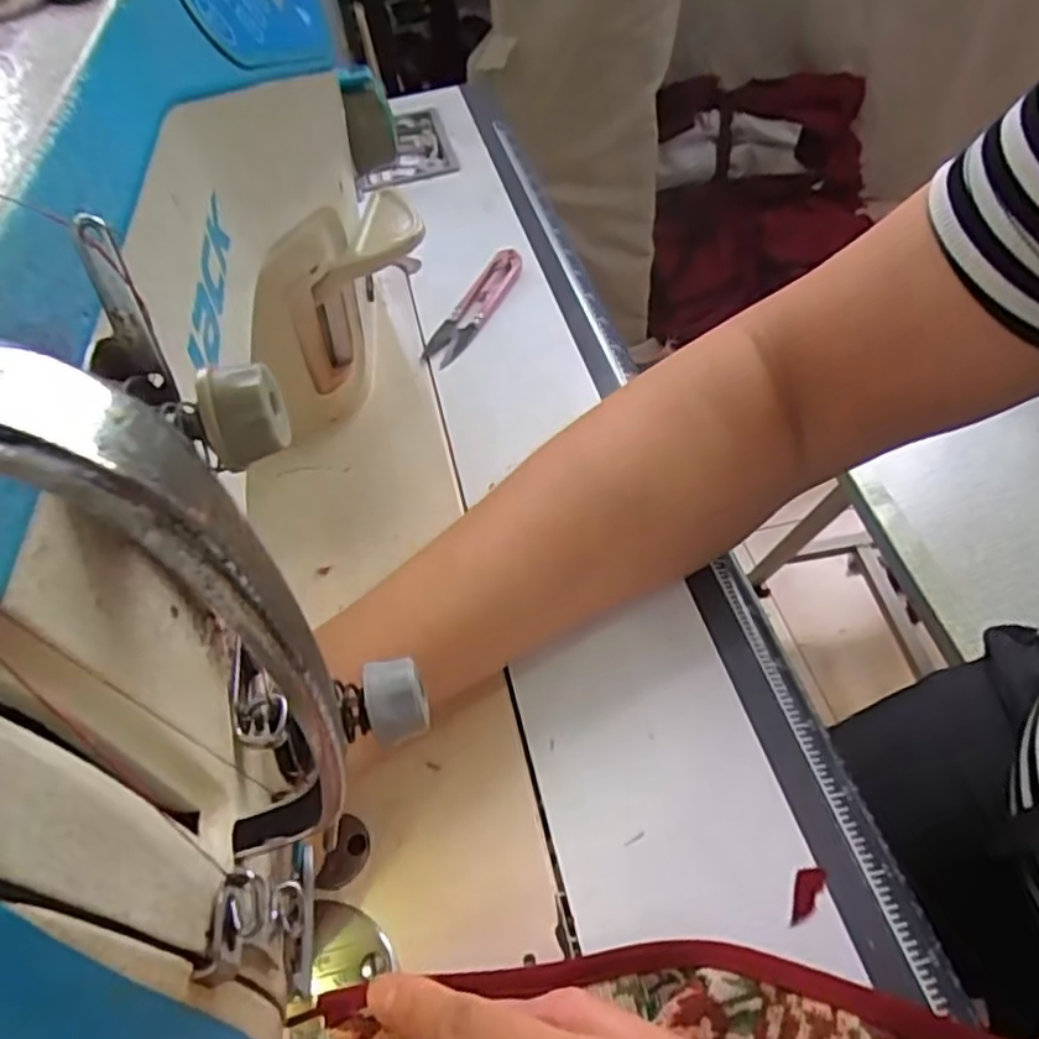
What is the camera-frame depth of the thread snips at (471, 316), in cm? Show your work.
Edges: (516, 250), (427, 363)
Real size across the view ≈ 8.6 cm
Apparent size = sqrt((516 - 427)^2 + (363 - 250)^2) = 144 px
Focal length ≈ 750 px
Distance from the camera = focal length * real size / apparent size = 750 * 8.6 / 144 = 44.8 cm
